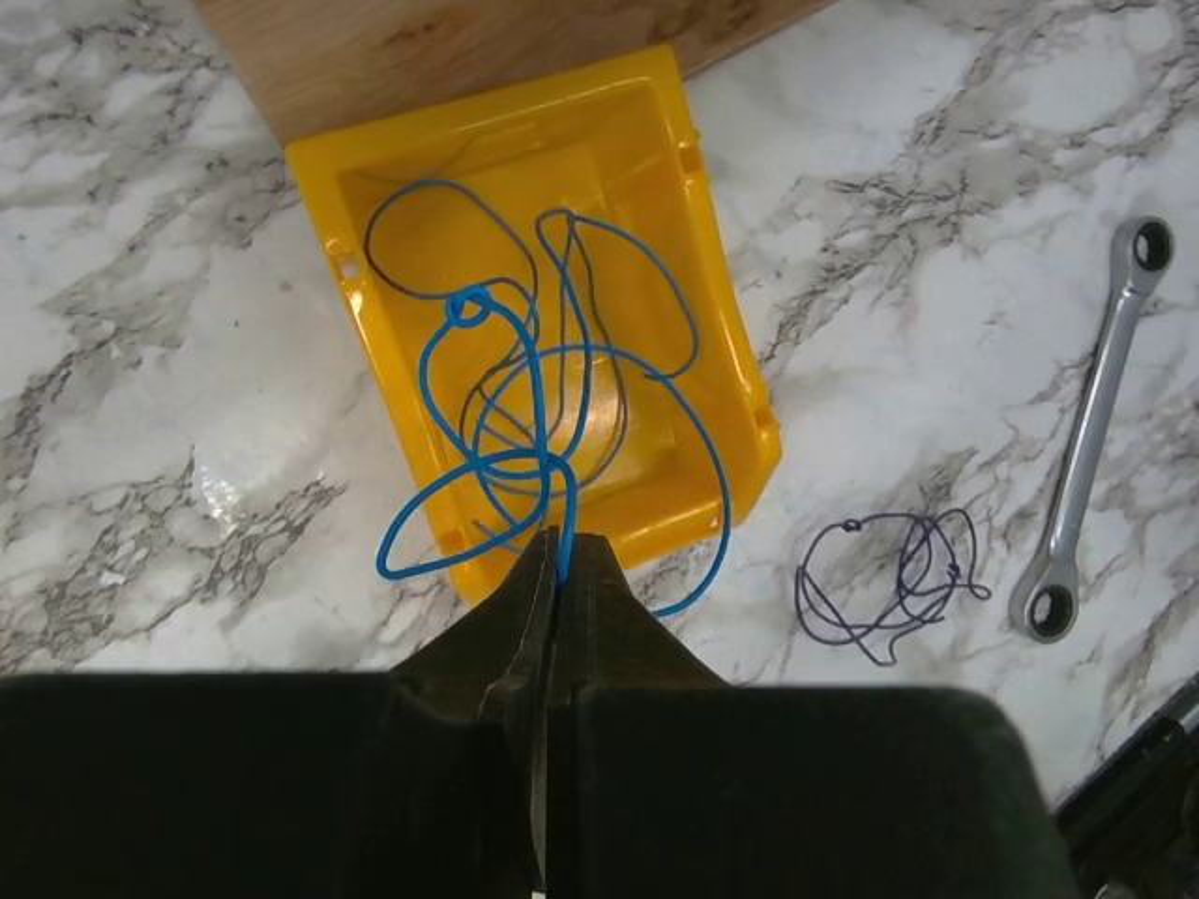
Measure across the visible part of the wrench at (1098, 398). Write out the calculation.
True size ~ 23.0 cm
Edges: (1034, 640), (1146, 218)
Apparent size = sqrt((1146 - 1034)**2 + (640 - 218)**2) = 437 px
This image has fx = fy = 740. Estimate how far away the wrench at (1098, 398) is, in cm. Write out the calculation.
Depth = focal length * true size / apparent size = 740 * 23.0 / 437 = 38.9 cm
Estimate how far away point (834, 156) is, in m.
0.341
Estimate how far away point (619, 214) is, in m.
0.289
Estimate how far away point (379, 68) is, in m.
0.275
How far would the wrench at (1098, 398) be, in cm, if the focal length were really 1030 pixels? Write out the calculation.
Depth = focal length * true size / apparent size = 1030 * 23.0 / 437 = 54.2 cm
